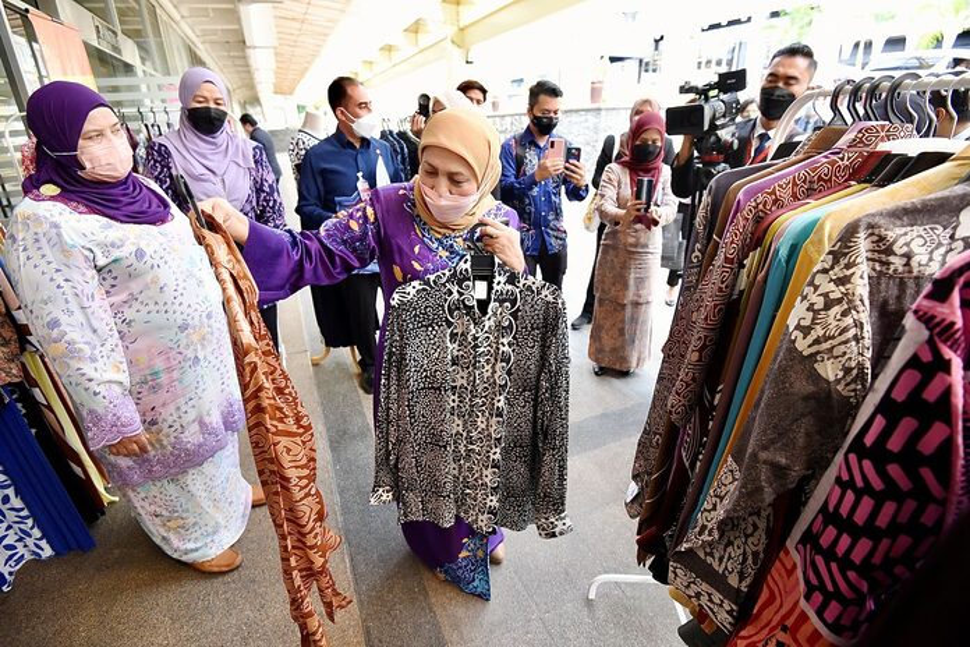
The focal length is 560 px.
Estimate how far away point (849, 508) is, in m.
1.027
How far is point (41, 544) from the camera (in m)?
2.468
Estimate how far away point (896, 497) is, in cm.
97.3
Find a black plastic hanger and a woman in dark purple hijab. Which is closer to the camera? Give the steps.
Black plastic hanger: at (924, 162), depth ≈ 134.0 cm
Woman in dark purple hijab: at (133, 328), depth ≈ 194.5 cm
Comparison: 134.0 < 194.5
Answer: black plastic hanger
